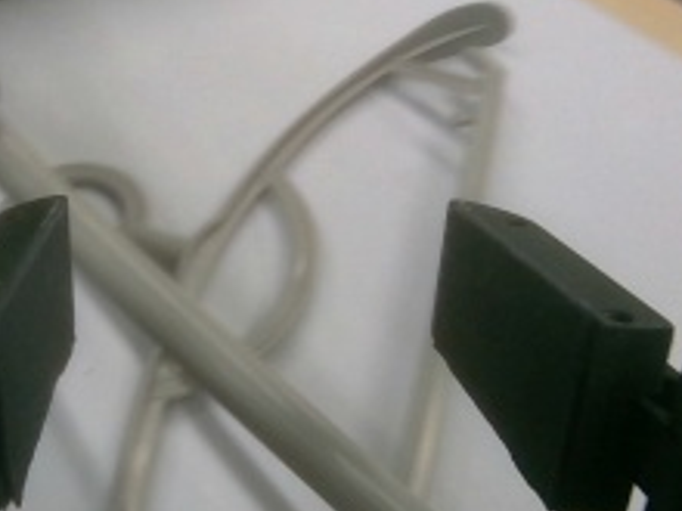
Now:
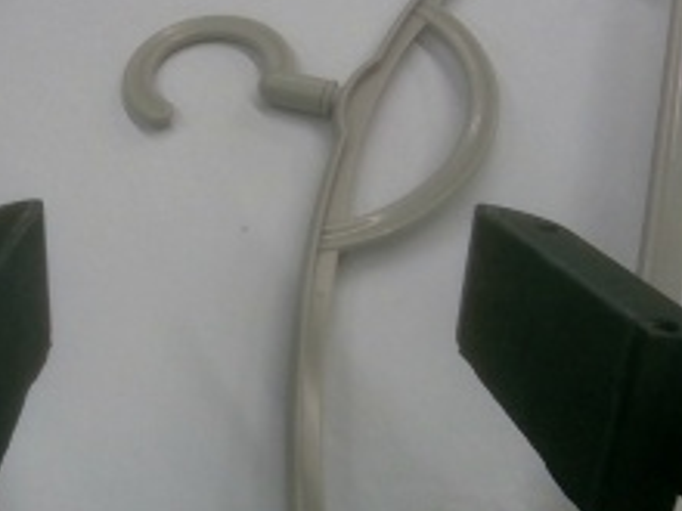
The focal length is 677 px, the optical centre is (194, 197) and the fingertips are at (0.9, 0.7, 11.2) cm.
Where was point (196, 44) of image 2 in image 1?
[70, 188]
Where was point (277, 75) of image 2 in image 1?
[133, 226]
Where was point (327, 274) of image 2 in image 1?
[153, 421]
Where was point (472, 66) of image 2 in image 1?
[301, 224]
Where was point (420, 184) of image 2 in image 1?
[247, 331]
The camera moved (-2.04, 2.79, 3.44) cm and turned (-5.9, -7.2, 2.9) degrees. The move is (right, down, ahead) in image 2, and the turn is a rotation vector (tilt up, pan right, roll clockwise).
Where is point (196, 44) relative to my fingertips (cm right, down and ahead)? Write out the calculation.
Match in image 1: (70, 188)
Lens distortion: small
Without the rotation = (70, 188) rotated by (5.9, 7.2, -2.9) degrees = (154, 123)
Parallax in y = 123 − 44 = 79 px
Pixels from centre = 123 − 197 = -74 px
Depth = (focal length × move down − pixels from centre × move ahead) ÷ parallax = (677 × 2.79 − (-74) × 3.44) ÷ 79 = (1888.83 − (-254.56)) ÷ 79 = 2143.39 ÷ 79 = 27.1 cm
Right of the camera = (x − centre x) × depth ÷ focal length = (196 − 194) × 27.1 ÷ 677 = 0.1 cm
Down from the camera = (y − centre y) × depth ÷ focal length = (44 − 197) × 27.1 ÷ 677 = -6.1 cm
Offset = (right, down, depth) − fingertips = (0.1, -6.1, 27.1) − (0.9, 0.7, 11.2) = (-0.8, -6.8, 15.9) cm
Between the fingers? no
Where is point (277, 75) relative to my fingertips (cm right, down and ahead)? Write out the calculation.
Match in image 1: (133, 226)
Lens distortion: small
Without the rotation = (133, 226) rotated by (5.9, 7.2, -2.9) degrees = (218, 157)
Parallax in y = 157 − 75 = 82 px
Pixels from centre = 157 − 197 = -40 px
Depth = (focal length × move down − pixels from centre × move ahead) ÷ parallax = (677 × 2.79 − (-40) × 3.44) ÷ 82 = (1888.83 − (-137.6)) ÷ 82 = 2026.43 ÷ 82 = 24.7 cm
Right of the camera = (x − centre x) × depth ÷ focal length = (277 − 194) × 24.7 ÷ 677 = 3.0 cm
Down from the camera = (y − centre y) × depth ÷ focal length = (75 − 197) × 24.7 ÷ 677 = -4.5 cm
Offset = (right, down, depth) − fingertips = (3.0, -4.5, 24.7) − (0.9, 0.7, 11.2) = (2.1, -5.2, 13.5) cm
Between the fingers? no
